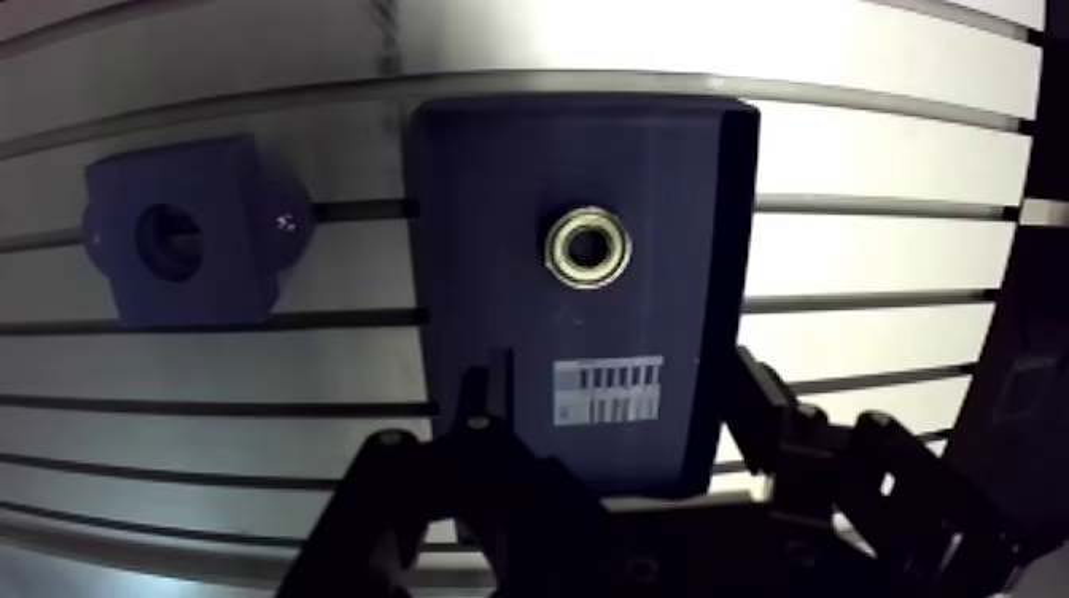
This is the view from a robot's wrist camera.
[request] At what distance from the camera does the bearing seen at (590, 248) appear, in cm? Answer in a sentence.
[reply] The bearing seen at (590, 248) sits 24.7 cm from the camera.
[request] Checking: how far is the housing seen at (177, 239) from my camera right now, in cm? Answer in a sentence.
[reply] Relative to the camera, the housing seen at (177, 239) sits at a depth of 23.9 cm.
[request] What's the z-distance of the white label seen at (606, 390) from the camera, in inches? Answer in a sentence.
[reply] The depth of the white label seen at (606, 390) is 11.0 in.
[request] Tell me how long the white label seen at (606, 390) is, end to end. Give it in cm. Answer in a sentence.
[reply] In real life, the white label seen at (606, 390) is about 5.1 cm long.
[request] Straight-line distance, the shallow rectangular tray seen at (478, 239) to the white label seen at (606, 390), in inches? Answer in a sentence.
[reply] Measured point to point, the shallow rectangular tray seen at (478, 239) and the white label seen at (606, 390) are 3.7 in apart.
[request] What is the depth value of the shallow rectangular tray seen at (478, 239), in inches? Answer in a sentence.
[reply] The shallow rectangular tray seen at (478, 239) sits 9.7 in from the camera.
